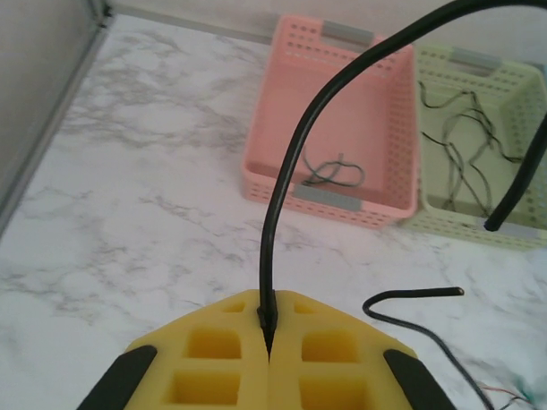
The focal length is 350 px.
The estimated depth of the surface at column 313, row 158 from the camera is 0.510 m.
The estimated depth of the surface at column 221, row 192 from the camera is 0.471 m.
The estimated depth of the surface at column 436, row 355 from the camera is 0.421 m.
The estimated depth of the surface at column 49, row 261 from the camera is 0.403 m.
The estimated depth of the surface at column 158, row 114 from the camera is 0.509 m.
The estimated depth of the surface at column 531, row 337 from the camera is 0.447 m.
